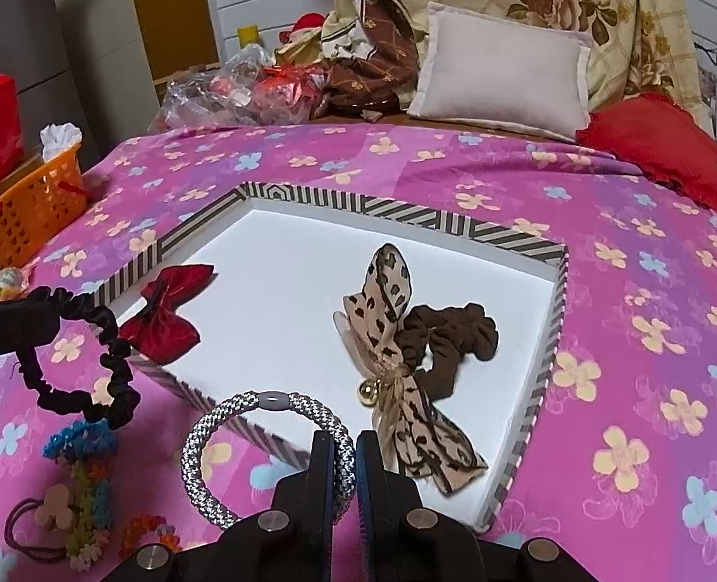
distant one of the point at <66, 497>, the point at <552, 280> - the point at <552, 280>
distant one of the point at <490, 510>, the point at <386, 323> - the point at <386, 323>
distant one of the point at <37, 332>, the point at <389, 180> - the point at <389, 180>
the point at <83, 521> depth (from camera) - 153 millimetres
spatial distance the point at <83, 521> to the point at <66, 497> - 26 millimetres
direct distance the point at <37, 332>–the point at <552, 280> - 337 millimetres
